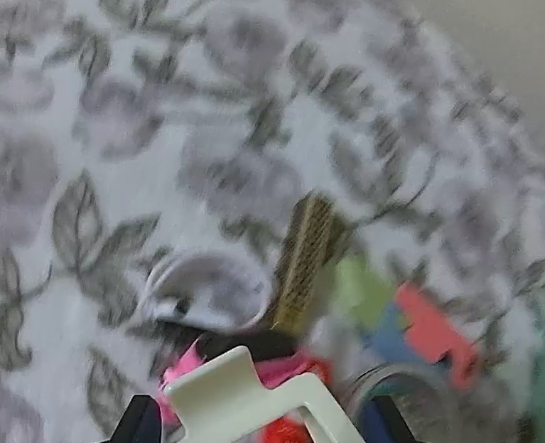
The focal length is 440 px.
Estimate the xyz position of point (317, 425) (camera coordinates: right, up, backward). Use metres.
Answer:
(0.012, -0.051, -0.102)

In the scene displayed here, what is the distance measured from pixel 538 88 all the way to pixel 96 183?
0.421m

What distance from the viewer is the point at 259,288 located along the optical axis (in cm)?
21.8

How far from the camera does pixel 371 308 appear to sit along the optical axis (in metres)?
0.230

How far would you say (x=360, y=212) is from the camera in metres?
0.269

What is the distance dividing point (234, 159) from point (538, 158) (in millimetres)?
303

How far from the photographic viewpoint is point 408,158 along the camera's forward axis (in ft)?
0.990

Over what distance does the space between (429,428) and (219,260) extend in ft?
0.464

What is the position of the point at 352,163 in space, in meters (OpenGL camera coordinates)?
(0.052, 0.039, -0.283)

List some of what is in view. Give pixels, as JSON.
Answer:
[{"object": "white band", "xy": [209, 281]}]

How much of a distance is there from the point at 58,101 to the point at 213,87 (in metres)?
0.098

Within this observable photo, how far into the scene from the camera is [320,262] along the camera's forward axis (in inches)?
8.90

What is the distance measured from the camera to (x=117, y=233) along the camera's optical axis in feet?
0.712

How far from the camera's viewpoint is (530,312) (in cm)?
28.7

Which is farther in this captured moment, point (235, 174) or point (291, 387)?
point (235, 174)

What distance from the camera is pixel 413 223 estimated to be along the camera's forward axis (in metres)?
0.280

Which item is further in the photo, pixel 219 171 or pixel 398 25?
pixel 398 25

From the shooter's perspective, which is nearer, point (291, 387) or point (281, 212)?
point (291, 387)
